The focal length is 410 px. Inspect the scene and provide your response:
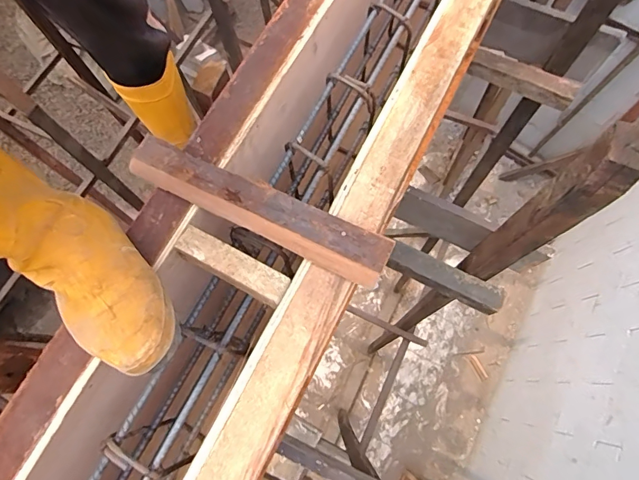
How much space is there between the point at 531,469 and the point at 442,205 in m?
2.169

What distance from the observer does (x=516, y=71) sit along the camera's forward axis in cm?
103.4

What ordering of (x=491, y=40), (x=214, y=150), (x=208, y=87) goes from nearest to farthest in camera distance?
(x=214, y=150) → (x=208, y=87) → (x=491, y=40)

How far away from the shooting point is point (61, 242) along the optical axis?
0.435 m

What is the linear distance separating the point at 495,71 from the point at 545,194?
59.7 cm

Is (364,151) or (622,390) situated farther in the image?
(622,390)

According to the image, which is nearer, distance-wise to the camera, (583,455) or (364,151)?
(364,151)

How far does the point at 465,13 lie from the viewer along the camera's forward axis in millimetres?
624

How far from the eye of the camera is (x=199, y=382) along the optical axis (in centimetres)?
51.9

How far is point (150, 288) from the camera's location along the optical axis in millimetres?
461

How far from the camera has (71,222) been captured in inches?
17.72

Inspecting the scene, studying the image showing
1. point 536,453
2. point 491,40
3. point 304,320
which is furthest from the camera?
point 536,453

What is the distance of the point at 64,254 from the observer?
0.435 metres

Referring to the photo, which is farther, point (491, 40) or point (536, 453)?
point (536, 453)

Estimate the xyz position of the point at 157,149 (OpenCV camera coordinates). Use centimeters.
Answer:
(-21.0, -11.7, 53.4)

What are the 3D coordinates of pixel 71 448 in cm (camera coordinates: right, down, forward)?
(-30.1, 25.3, 50.0)

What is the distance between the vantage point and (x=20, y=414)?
1.514 feet

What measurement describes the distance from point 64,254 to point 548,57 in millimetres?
1131

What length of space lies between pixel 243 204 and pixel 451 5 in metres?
0.454

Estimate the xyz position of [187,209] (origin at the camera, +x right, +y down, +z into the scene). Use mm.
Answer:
(-172, -40, 536)

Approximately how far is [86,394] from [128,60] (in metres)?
0.470

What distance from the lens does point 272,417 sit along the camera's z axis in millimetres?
462

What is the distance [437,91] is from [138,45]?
442mm
